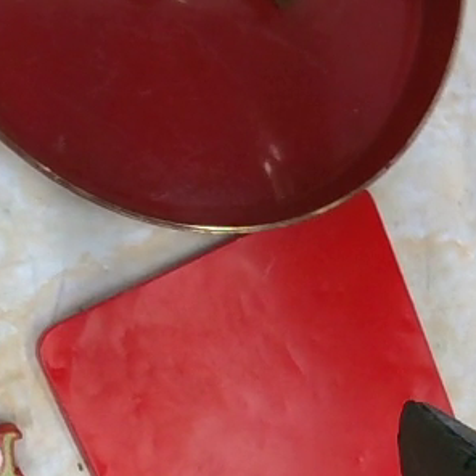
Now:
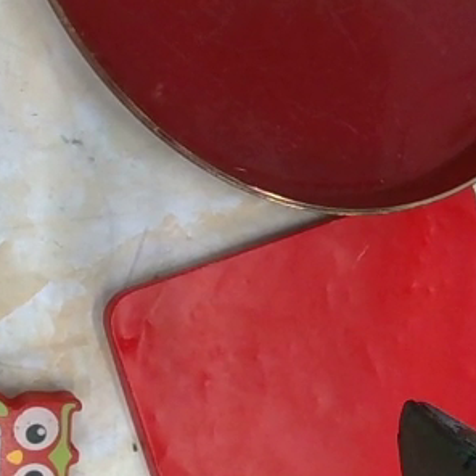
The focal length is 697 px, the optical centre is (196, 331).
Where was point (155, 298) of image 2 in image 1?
[81, 328]
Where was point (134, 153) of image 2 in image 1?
[46, 201]
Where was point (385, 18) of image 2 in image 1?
[265, 50]
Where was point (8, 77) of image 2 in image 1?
out of view
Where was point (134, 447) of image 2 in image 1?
[79, 467]
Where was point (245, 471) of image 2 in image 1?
out of view
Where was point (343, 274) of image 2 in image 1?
[255, 285]
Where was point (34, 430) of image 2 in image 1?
out of view
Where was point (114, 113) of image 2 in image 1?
[23, 167]
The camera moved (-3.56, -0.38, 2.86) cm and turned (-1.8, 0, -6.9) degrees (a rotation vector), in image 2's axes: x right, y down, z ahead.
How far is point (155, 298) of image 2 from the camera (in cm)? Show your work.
Match in image 1: (81, 328)
Lens distortion: small
With the camera's turn undone = (81, 328) rotated by (1.8, 0, 6.9) degrees = (83, 292)
Parallax in x = 83 - 155 = -72 px
Pixels from centre = 83 - 196 = -113 px
Depth = (focal length * move right - pixels from centre * move ahead) / parallax = (697 * (-3.56) - (-113) * 2.86) / (-72) = (-2481.32 - (-323.18)) / (-72) = -2158.14 / (-72) = 30.0 cm
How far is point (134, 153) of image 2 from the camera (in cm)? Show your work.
Match in image 1: (46, 201)
Lens distortion: small
With the camera's turn undone = (46, 201) rotated by (1.8, 0, 6.9) degrees = (63, 161)
Parallax in x = 63 - 134 = -71 px
Pixels from centre = 63 - 196 = -133 px
Depth = (focal length * move right - pixels from centre * move ahead) / parallax = (697 * (-3.56) - (-133) * 2.86) / (-71) = (-2481.32 - (-380.38)) / (-71) = -2100.94 / (-71) = 29.6 cm
